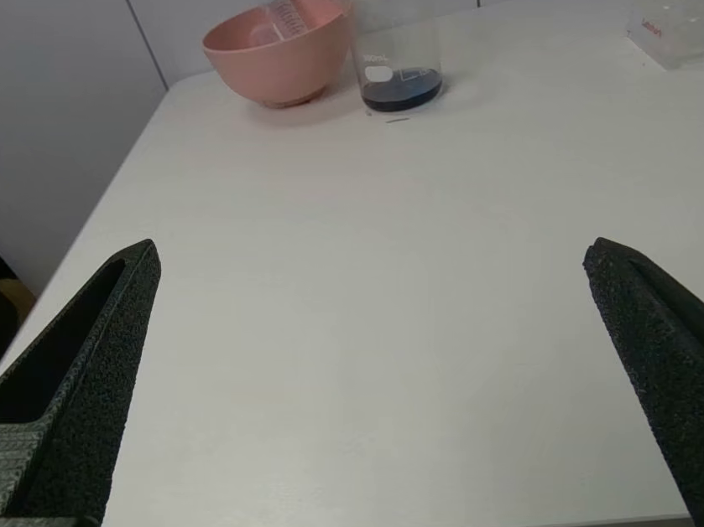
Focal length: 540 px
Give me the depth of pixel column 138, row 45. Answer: 66.8 cm
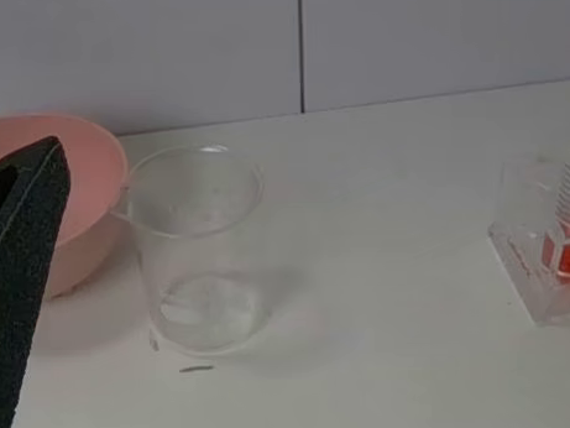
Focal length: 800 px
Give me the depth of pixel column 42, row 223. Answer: 11.1 cm
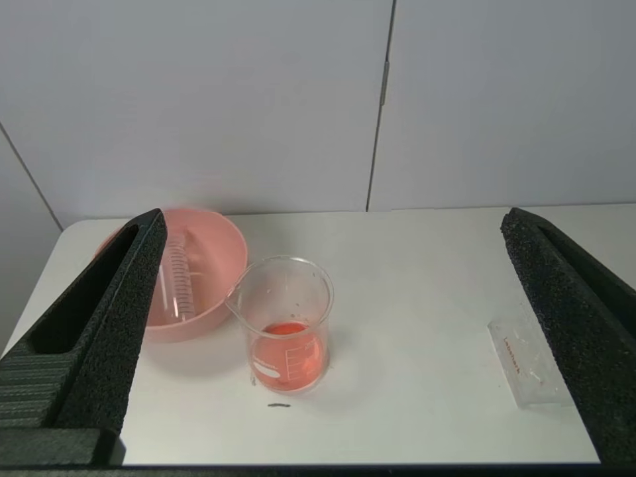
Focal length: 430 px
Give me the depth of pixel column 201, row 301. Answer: 44.7 cm
